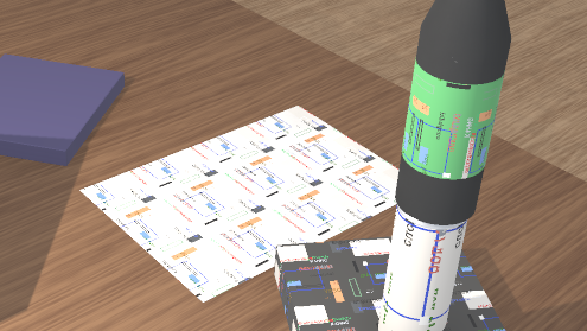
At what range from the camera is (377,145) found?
107.7 centimetres

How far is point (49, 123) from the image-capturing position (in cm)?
103.2

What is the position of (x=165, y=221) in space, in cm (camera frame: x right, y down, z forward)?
(-12.6, 5.5, 93.6)

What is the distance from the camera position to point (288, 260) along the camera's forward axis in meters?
0.847

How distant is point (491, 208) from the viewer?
38.98 inches

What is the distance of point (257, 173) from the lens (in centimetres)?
101.4

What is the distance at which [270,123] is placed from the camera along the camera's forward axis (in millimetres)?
1100

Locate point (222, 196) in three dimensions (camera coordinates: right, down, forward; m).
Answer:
(-0.073, 0.032, 0.976)

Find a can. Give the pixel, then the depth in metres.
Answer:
(419, 284), 0.715 metres

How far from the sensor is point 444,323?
751 mm

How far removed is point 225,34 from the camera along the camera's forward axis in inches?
50.50

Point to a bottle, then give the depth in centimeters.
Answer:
(459, 70), 61.2 centimeters
